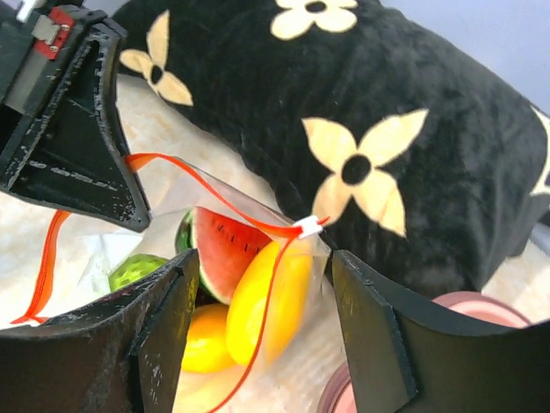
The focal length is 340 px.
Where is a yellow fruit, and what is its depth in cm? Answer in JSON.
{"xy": [204, 356], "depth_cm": 28.6}
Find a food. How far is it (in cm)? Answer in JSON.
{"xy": [138, 266], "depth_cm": 25.6}
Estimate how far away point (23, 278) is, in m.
0.40
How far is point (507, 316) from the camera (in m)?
0.26
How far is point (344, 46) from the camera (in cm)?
36.4
